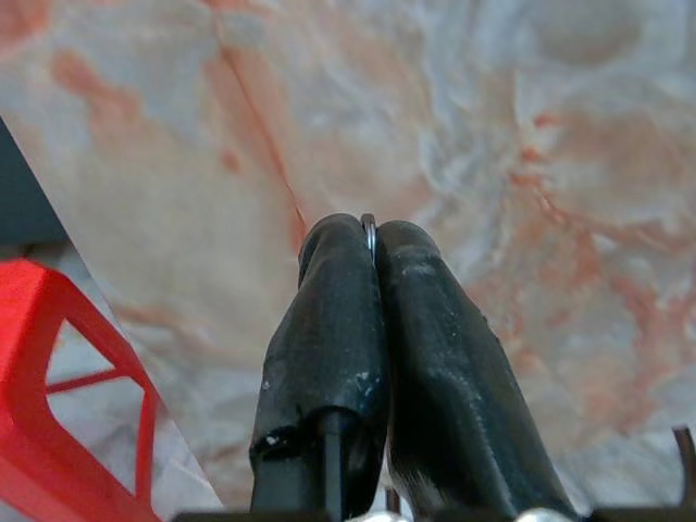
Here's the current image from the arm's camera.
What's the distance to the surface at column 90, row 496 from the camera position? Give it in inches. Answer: 21.2
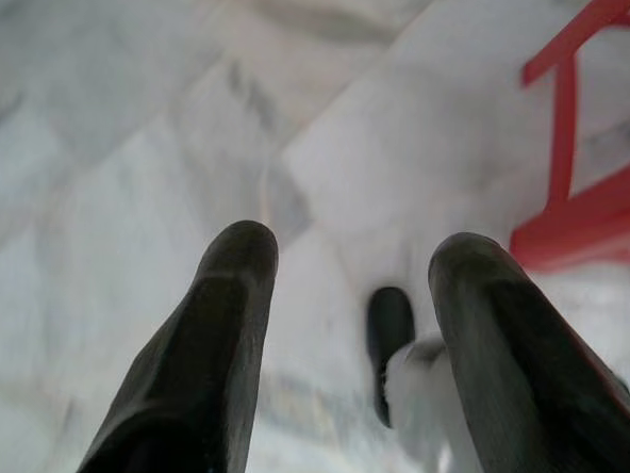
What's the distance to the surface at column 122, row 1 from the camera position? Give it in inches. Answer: 33.2
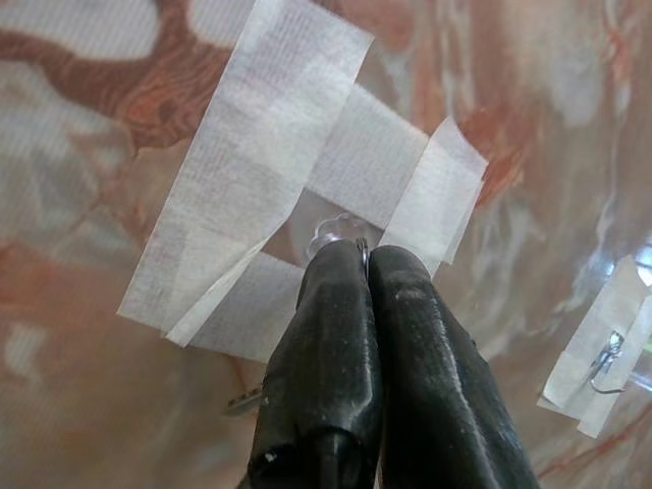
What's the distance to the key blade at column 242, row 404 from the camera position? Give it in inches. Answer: 5.3
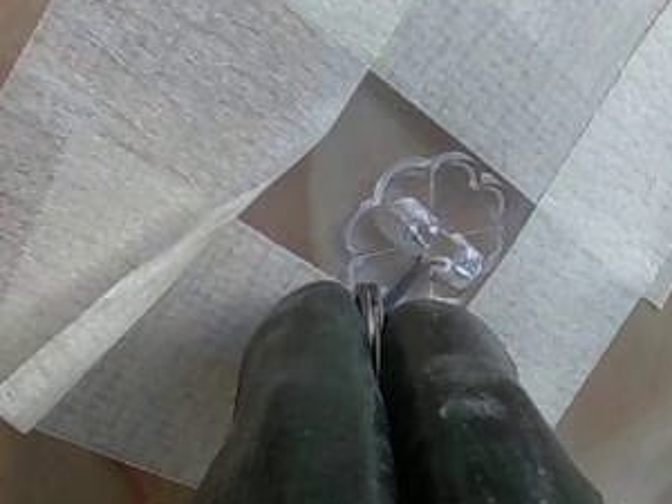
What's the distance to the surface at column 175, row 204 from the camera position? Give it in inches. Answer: 3.9
